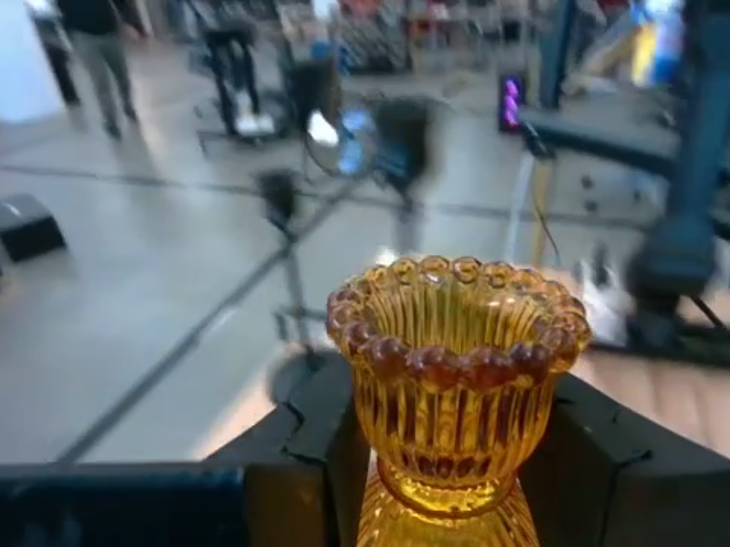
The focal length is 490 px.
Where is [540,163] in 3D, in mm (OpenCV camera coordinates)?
(427, -267, 1174)

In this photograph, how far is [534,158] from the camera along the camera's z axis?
3.858 feet

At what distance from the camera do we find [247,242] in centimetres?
267.4

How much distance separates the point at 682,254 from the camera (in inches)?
19.64

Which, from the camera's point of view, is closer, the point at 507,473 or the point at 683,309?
the point at 507,473

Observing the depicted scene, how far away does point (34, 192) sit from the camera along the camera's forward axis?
3.495 meters

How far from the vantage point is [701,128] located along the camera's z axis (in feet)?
1.521

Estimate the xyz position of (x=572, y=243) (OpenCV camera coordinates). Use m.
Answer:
(1.034, -0.148, 2.397)

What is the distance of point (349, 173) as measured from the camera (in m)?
3.247

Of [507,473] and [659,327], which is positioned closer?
[507,473]

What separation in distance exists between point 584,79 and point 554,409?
1203 mm

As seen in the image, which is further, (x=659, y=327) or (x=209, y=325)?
(x=209, y=325)

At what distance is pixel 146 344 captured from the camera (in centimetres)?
202.3

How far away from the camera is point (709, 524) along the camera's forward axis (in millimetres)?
43

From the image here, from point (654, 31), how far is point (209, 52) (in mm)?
3276

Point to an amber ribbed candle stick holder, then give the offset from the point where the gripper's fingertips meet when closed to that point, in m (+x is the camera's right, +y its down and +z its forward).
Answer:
[457, 380], offset (-0.005, -0.007, -0.048)

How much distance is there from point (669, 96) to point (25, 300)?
267.1 centimetres

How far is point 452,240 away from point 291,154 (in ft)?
5.782
